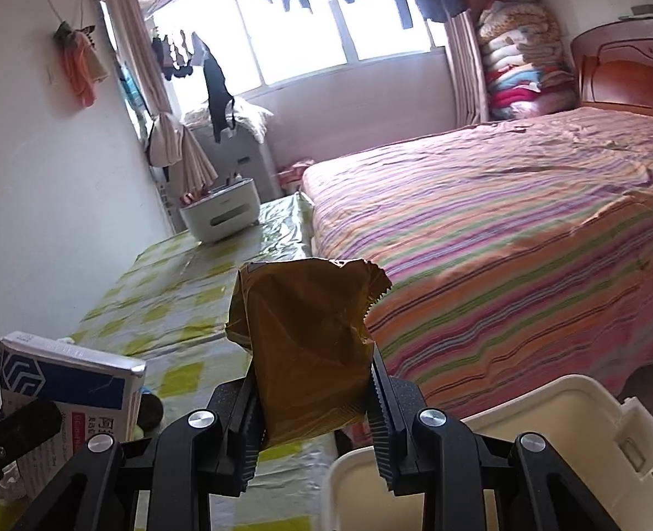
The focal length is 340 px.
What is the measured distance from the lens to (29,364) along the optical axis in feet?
0.334

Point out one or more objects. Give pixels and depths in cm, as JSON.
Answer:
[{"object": "cream-white bin", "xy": [581, 445], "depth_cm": 18.2}, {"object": "brown crumpled snack wrapper", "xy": [307, 342], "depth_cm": 9.2}]

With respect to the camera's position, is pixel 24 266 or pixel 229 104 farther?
pixel 229 104

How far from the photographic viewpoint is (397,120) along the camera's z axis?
2657mm

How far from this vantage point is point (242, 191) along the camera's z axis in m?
0.830

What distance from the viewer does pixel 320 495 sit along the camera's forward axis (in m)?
0.187

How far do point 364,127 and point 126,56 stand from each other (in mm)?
1916

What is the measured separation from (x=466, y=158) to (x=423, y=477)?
101.1 centimetres

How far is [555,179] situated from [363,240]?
43.4 cm

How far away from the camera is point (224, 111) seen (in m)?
1.863

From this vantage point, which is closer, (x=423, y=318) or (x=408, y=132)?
(x=423, y=318)

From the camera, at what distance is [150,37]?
1.470 m

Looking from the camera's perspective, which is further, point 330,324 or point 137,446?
point 330,324

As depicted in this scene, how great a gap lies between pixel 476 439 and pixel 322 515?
14.7cm

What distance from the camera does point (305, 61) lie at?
7.976 feet

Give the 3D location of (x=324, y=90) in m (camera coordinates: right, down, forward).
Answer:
(-0.006, -1.429, 2.524)

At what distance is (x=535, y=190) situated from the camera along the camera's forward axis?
1.778 ft

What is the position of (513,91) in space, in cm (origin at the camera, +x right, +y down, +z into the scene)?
(141.4, -130.8, 202.3)
